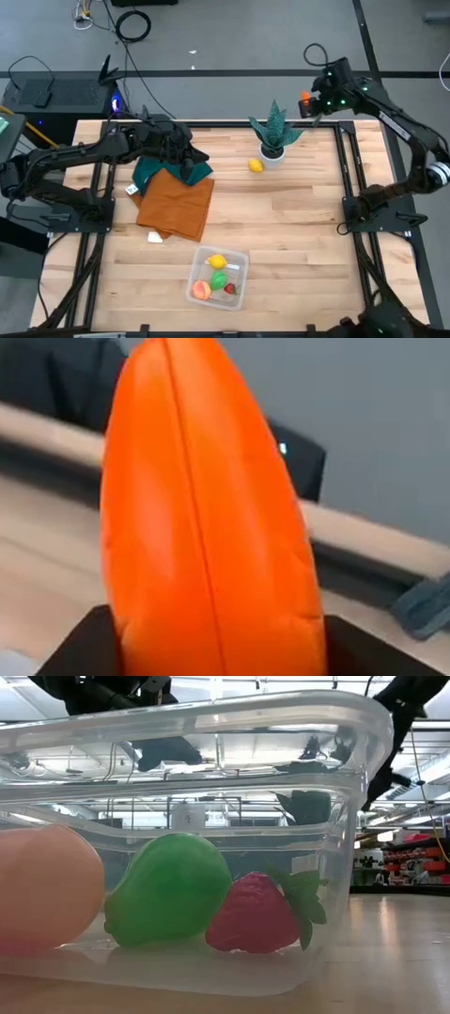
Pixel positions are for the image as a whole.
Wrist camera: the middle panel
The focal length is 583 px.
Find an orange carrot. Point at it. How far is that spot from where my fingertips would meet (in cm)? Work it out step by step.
Where the fingertips would meet: at (222, 642), depth: about 10.9 cm
Orange carrot: at (209, 537), depth: about 8.7 cm
Ahead = object depth - fingertip depth = 8.7 - 10.9 = -2.2 cm
Right of the fingertips: about -0.4 cm
Down from the fingertips: about -1.9 cm
Total distance = sqrt(ahead^2 + right^2 + down^2) = sqrt((-2.2)^2 + (-0.4)^2 + (-1.9)^2) = 2.9 cm
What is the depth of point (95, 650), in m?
0.087
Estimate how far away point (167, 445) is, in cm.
9.2
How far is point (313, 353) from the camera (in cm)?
123.3
